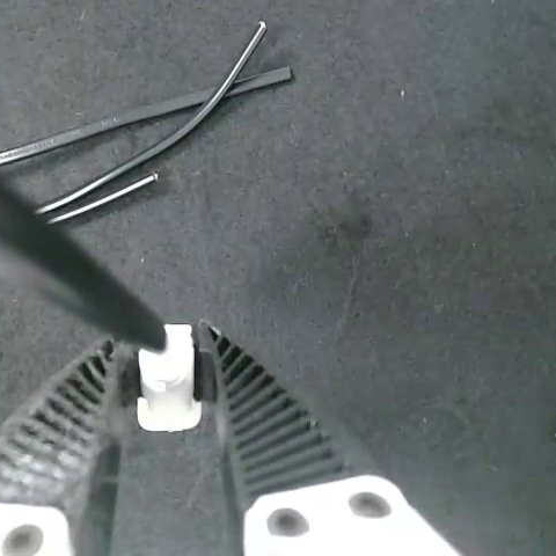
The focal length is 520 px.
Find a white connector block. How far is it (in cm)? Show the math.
Location: (169, 408)
Edges: (140, 378), (194, 378)
Apparent size = 194 - 140 = 54 px
Real size: about 1.2 cm
Distance = focal length * real size / apparent size = 520 * 1.2 / 54 = 11.6 cm
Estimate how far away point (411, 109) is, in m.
0.181
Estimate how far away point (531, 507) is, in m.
0.158
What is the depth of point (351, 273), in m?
0.177
